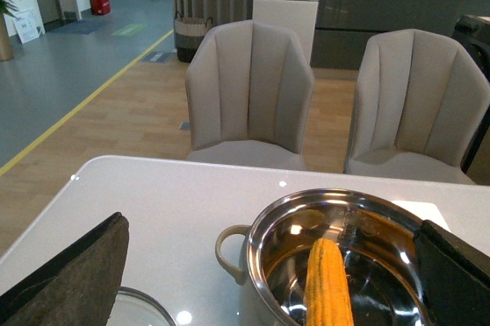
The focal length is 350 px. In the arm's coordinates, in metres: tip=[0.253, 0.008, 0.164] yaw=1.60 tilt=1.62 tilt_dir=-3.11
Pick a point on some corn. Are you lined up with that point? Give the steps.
Corn: at (329, 322)
Where the gripper would land if it went straight down: below the image
Offset right in the image ≈ 0.093 m
Offset up in the image ≈ 0.155 m
Image right, in the arm's axes = (cos(yaw), sin(yaw)) = (cos(1.60), sin(1.60)) = (-0.029, 1.000)
Image up, in the arm's axes = (-sin(yaw), cos(yaw)) = (-1.000, -0.029)
Move = offset right × image right + offset up × image up = 0.093 × (-0.029, 1.000) + 0.155 × (-1.000, -0.029) = (-0.158, 0.089) m
Goal = tip + move = (0.253, 0.008) + (-0.158, 0.089) = (0.095, 0.097) m
Distance to move = √((-0.158)² + 0.089²) = 0.181 m
Lined up (within 0.02 m)? 0.181 ≥ 0.02, so no
